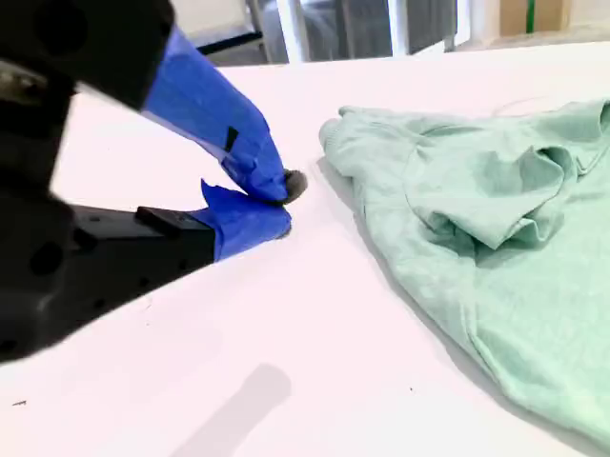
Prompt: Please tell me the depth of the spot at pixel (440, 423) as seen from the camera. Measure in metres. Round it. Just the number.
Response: 0.08

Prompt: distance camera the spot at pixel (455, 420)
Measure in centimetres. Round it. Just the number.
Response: 8

